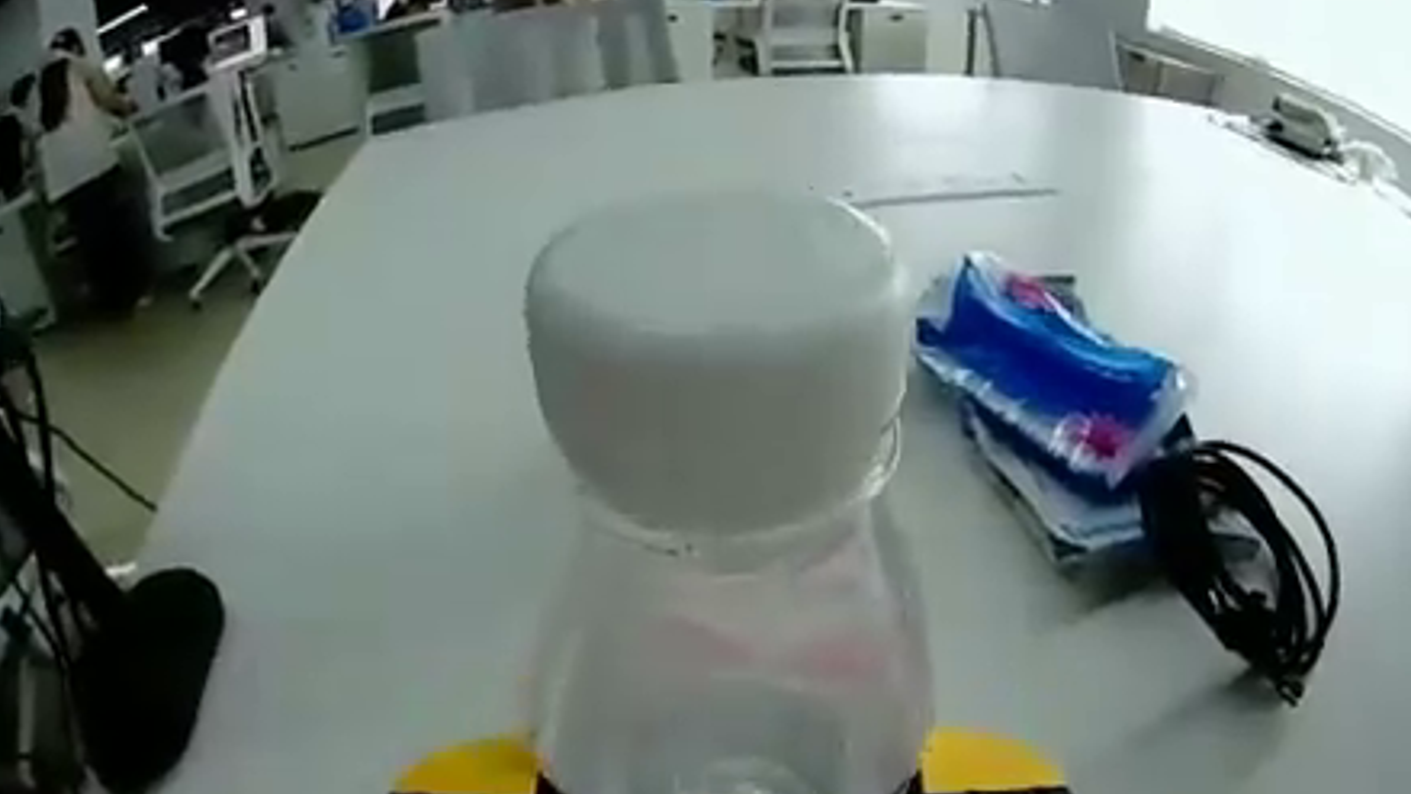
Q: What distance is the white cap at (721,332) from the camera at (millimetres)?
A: around 47mm
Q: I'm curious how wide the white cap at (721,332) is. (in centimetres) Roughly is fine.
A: around 3cm
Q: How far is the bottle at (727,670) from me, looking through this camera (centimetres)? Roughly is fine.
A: around 6cm
